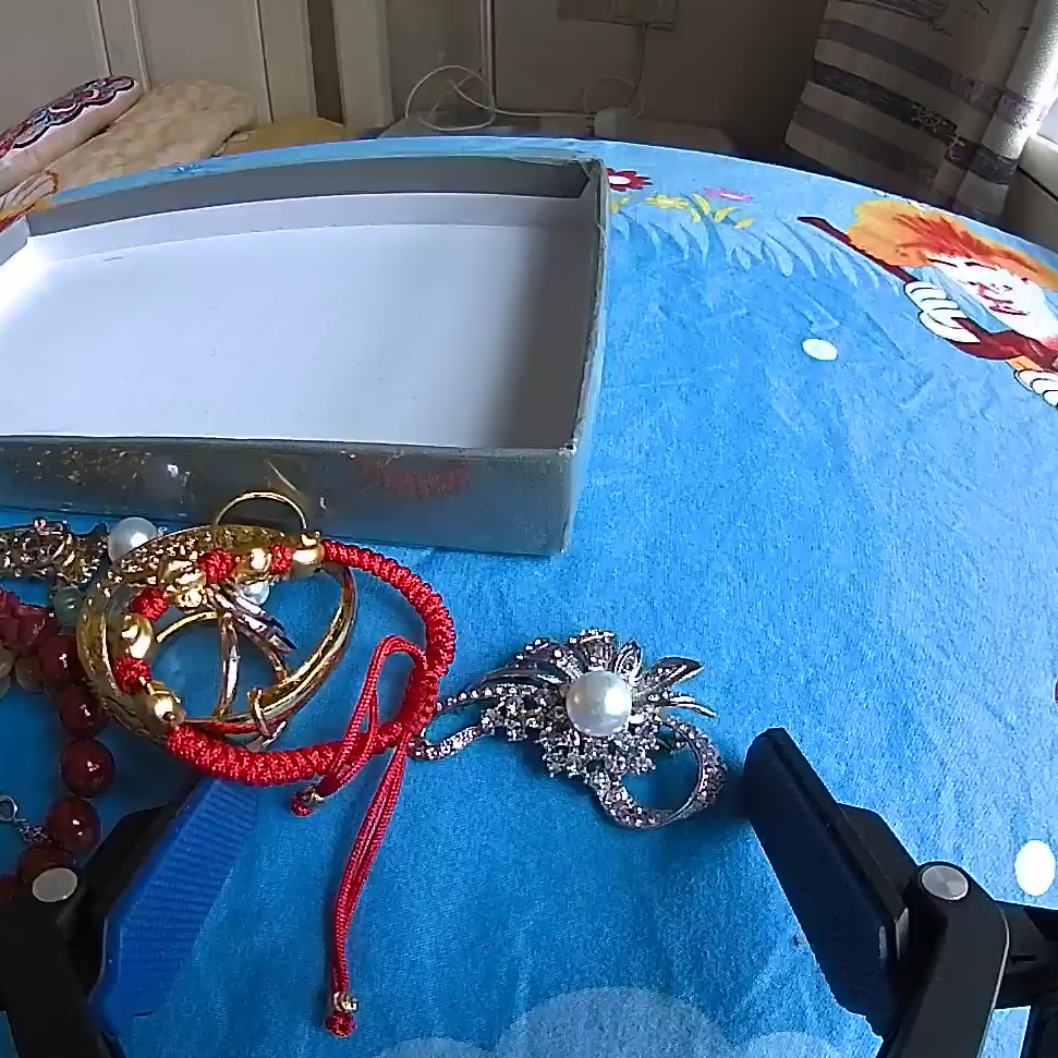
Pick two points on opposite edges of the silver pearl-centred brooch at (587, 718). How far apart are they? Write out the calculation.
Physical size ≈ 4.9 cm
Endpoints: (477, 682), (722, 763)
Size in the image = √((722 − 477)² + (763 − 682)²) = 258 px
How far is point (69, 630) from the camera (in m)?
0.120
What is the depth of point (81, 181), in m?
0.627
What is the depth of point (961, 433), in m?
0.178
